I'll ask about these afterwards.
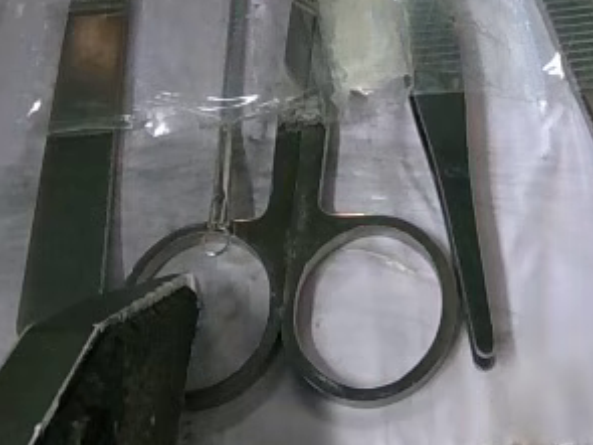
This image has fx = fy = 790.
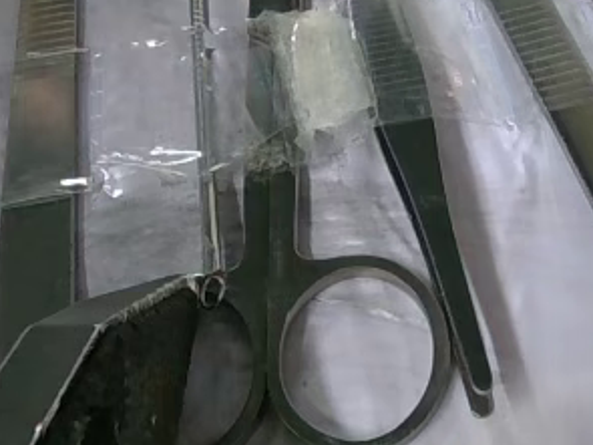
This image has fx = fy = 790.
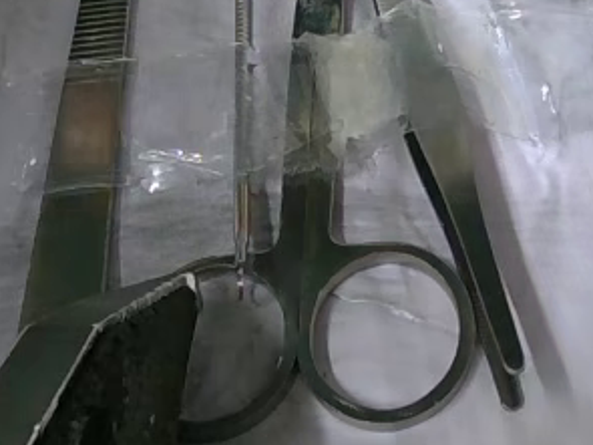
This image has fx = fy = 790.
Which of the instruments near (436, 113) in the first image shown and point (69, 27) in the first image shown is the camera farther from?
point (69, 27) in the first image shown
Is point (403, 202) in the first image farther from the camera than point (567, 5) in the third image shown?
no
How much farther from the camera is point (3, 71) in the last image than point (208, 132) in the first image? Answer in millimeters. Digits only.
21
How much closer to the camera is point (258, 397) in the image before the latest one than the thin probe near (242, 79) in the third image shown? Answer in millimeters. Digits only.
34
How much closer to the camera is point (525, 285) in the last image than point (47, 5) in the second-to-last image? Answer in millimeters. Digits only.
36
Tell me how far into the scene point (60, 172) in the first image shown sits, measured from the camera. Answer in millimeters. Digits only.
118
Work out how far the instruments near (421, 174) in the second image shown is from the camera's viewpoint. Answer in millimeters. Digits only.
107
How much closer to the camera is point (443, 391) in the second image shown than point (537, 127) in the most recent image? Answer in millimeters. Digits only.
24
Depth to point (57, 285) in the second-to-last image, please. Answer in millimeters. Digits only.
107
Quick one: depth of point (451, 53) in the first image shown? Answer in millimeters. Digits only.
121
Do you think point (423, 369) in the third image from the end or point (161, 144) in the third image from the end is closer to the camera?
point (423, 369) in the third image from the end
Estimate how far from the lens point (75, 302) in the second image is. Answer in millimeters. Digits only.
96
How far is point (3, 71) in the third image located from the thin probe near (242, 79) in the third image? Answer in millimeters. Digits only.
41
